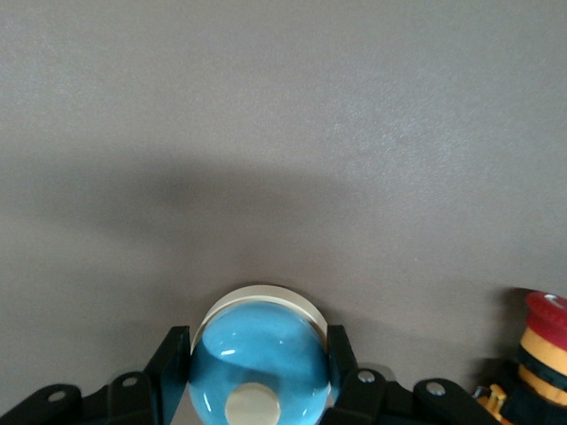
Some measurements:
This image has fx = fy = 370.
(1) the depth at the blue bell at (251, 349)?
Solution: 131 millimeters
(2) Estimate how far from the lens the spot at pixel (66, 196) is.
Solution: 166 millimeters
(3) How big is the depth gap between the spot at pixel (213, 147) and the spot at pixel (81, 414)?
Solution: 56 millimeters
